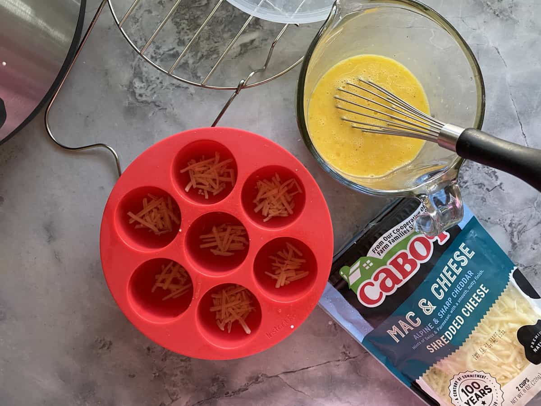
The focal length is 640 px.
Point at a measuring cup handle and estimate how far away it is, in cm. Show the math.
Location: (440, 210)
Opposite edges: (422, 232), (458, 187)
Apparent size = √((458 − 422)² + (232 − 187)²) = 58 px
Real size ≈ 4.6 cm
Distance from the camera = focal length × real size ÷ apparent size = 640 × 4.6 ÷ 58 = 50.8 cm
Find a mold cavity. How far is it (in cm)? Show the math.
Location: (143, 231)
Opposite edges: (119, 204), (176, 233)
Apparent size = √((176 − 119)² + (233 − 204)²) = 64 px
Real size ≈ 5.7 cm
Distance from the camera = focal length × real size ÷ apparent size = 640 × 5.7 ÷ 64 = 57.0 cm
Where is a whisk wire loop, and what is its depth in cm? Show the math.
Location: (390, 110)
Opposite edges: (335, 95), (439, 134)
Apparent size = √((439 − 335)² + (134 − 95)²) = 111 px
Real size ≈ 9.4 cm
Distance from the camera = focal length × real size ÷ apparent size = 640 × 9.4 ÷ 111 = 54.2 cm
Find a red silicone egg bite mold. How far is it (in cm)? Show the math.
Location: (204, 265)
Opposite edges: (102, 232), (330, 259)
Apparent size = √((330 − 102)² + (259 − 232)²) = 230 px
Real size ≈ 19.5 cm
Distance from the camera = focal length × real size ÷ apparent size = 640 × 19.5 ÷ 230 = 54.3 cm
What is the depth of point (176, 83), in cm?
61.1
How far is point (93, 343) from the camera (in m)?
0.624
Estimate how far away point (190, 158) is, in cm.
57.7
